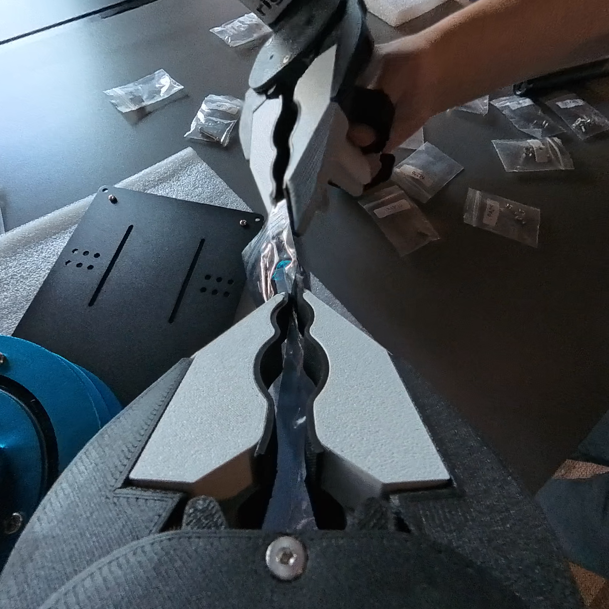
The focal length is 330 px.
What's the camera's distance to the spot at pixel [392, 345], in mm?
225 mm.

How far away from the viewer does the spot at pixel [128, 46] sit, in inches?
14 in.

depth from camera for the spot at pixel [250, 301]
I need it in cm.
23 cm.

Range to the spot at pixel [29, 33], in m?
0.36 m.

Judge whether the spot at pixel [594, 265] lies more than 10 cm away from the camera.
Yes.

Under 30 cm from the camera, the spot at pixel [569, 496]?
No.

